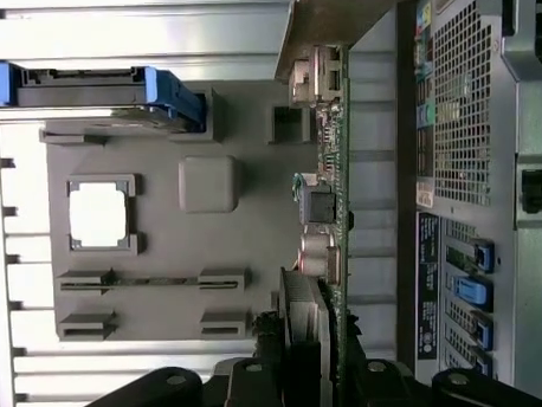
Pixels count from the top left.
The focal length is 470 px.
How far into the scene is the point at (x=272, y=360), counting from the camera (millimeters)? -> 116 mm.
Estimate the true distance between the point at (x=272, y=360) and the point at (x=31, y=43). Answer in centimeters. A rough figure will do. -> 37 cm.
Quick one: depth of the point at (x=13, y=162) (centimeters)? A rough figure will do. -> 39 cm.
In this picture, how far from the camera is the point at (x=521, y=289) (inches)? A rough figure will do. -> 8 in.
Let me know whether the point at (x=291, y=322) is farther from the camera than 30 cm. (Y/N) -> N.
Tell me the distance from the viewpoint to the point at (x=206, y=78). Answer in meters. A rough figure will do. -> 0.37 m.
